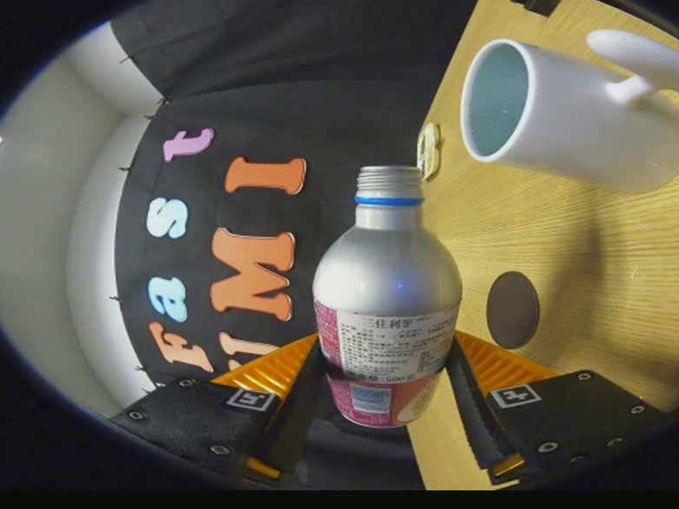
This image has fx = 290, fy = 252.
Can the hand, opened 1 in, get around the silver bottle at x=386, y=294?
No.
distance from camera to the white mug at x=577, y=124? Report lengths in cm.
7.9 cm, roughly.
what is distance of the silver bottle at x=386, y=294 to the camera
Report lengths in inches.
Roughly 3.8 in.
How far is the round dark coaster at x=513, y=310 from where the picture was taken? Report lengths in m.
It's about 0.240 m away.
